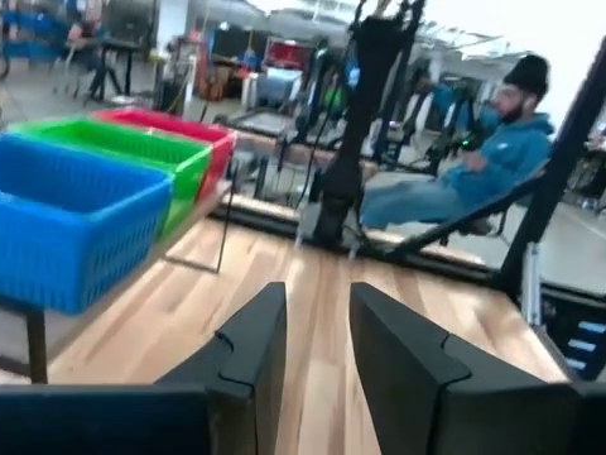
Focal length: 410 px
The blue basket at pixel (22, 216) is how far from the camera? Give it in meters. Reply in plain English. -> Maybe 0.216 m.
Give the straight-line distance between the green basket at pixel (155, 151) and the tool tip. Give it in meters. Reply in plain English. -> Looks like 0.371 m.
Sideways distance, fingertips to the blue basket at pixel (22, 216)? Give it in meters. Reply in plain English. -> I'd say 0.151 m left.
